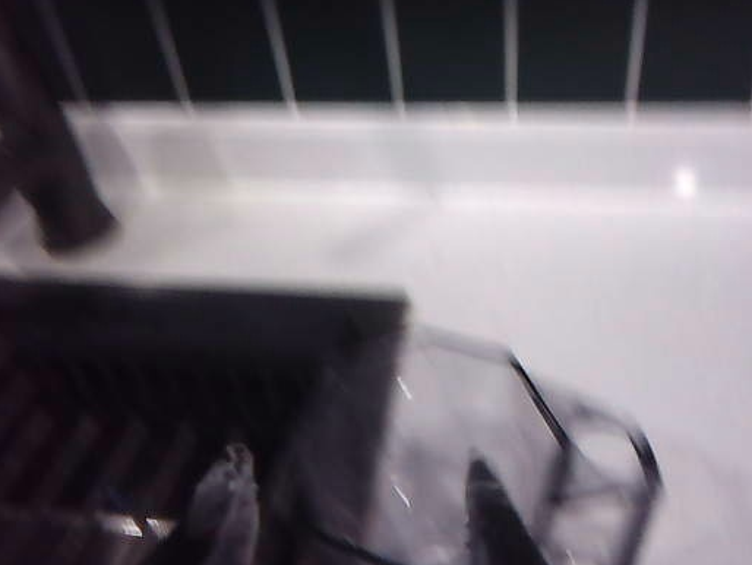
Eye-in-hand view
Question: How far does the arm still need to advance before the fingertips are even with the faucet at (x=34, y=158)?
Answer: About 290 mm

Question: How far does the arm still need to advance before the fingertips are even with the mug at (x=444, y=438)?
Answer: About 147 mm

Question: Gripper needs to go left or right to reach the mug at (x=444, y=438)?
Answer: Right

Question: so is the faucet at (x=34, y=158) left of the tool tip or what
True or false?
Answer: True

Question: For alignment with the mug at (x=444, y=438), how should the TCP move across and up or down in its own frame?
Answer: Right by 16 mm, down by 168 mm

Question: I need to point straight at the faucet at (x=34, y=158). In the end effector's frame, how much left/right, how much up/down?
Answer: Left by 228 mm, down by 98 mm

